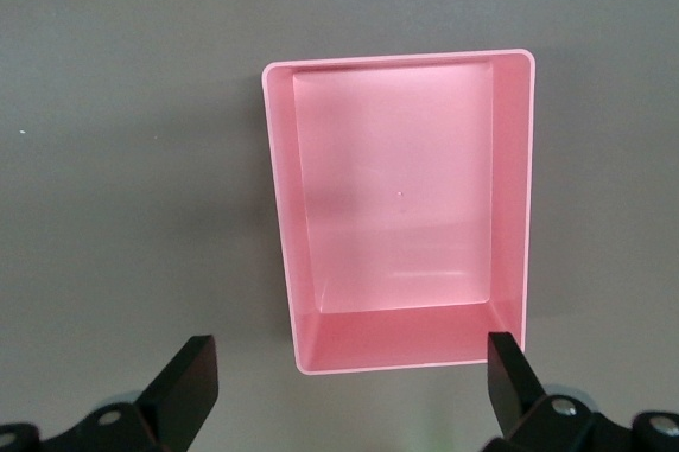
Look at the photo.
- Please tell me the depth of the pink bin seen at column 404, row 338 as seen from the camera. [inches] A rough figure will do. Leave out the unit.
= 21
- do i go right to grab the pink bin? (yes/no)
= yes
